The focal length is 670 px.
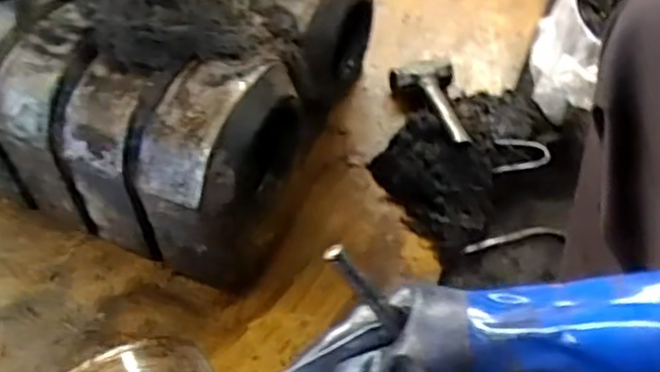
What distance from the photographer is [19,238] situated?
900mm

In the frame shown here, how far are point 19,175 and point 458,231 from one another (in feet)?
1.88

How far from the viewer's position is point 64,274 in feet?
2.85

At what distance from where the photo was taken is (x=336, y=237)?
91.3 cm

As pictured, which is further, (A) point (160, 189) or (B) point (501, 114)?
(B) point (501, 114)

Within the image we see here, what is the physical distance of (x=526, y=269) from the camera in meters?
0.88

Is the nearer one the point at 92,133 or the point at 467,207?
the point at 92,133

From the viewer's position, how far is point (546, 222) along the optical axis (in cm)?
90.6

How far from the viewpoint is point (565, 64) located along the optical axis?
2.923ft

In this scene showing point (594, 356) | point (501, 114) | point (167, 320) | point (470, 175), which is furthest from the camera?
point (501, 114)

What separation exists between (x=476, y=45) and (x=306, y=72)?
1.402ft

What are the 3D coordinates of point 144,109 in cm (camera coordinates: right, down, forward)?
(-19.9, -8.3, 72.2)

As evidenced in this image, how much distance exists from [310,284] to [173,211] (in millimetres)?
202

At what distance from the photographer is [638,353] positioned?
12.87 inches

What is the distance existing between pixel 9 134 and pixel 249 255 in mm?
317

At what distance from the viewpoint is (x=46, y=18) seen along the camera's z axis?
793 millimetres

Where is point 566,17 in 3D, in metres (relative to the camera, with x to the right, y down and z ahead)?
(0.351, -0.251, 1.000)

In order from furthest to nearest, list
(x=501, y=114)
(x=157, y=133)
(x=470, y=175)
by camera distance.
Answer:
(x=501, y=114) > (x=470, y=175) > (x=157, y=133)

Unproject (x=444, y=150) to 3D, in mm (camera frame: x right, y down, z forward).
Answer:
(158, -49, 923)

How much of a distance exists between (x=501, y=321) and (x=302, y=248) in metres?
0.54

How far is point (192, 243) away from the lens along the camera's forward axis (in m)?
0.78

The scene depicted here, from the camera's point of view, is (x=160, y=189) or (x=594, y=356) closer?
(x=594, y=356)
